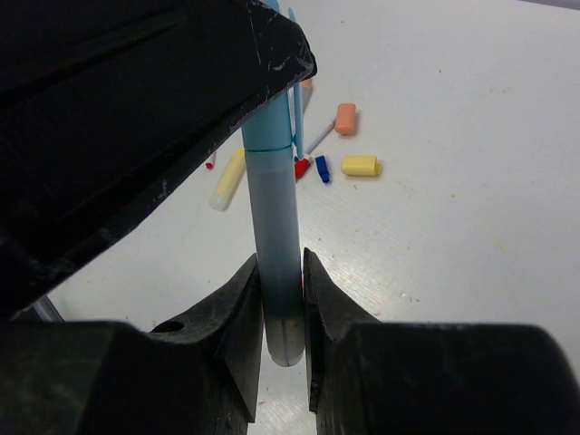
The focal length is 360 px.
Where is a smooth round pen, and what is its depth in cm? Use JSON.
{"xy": [275, 218], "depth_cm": 11.2}
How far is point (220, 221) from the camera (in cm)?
46.1
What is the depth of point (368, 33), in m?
0.523
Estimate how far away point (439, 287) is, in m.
0.348
